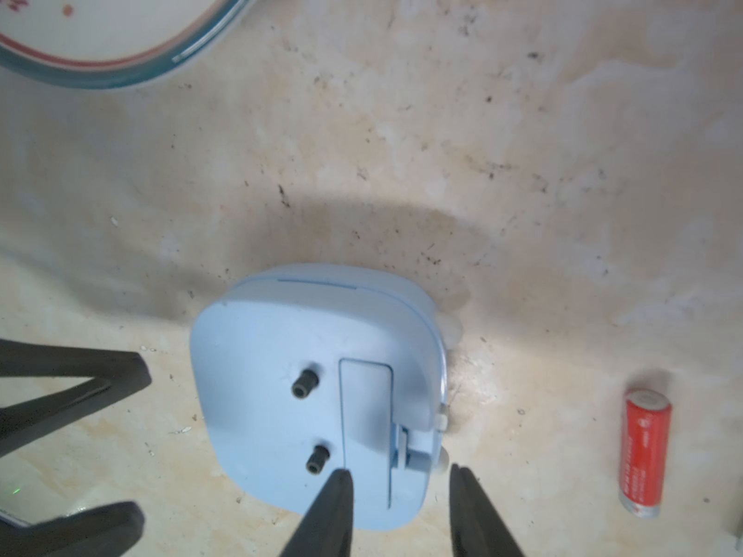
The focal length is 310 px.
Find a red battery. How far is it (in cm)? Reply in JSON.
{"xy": [648, 407], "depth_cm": 11.0}
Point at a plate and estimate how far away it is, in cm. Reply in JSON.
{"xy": [75, 43], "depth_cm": 10.3}
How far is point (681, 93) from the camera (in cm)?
8.6
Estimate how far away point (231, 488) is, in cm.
20.3
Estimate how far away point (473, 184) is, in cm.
10.6
